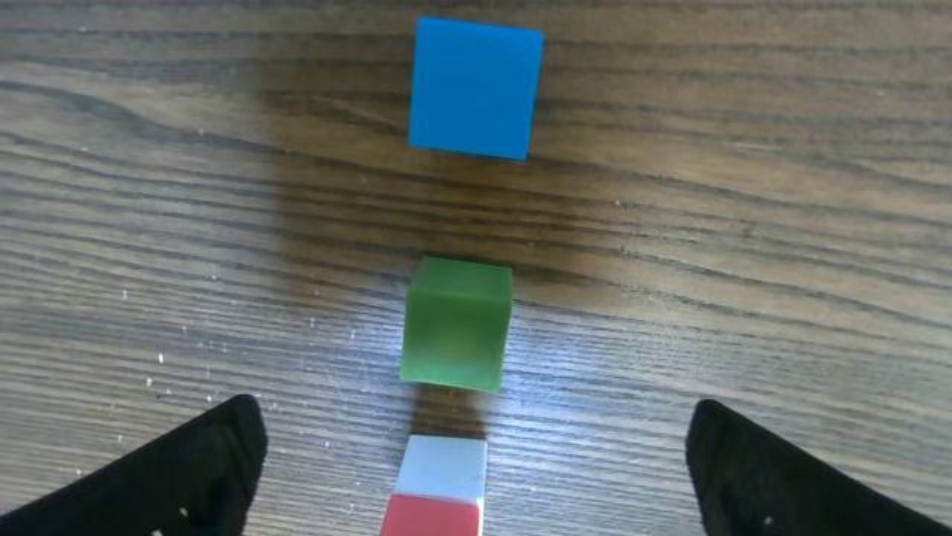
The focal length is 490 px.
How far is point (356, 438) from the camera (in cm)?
16.2
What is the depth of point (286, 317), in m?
0.150
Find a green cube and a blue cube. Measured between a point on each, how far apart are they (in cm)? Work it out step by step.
Green cube: pixel (457, 323), depth: about 12.0 cm
Blue cube: pixel (476, 87), depth: about 10.1 cm
Offset across the image: about 5.1 cm
Depth offset = 12.0 - 10.1 = 1.9 cm
Total distance = sqrt(offset across the image^2 + depth offset^2) = sqrt(5.1^2 + 1.9^2) = 5.4 cm
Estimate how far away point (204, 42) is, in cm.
12.8
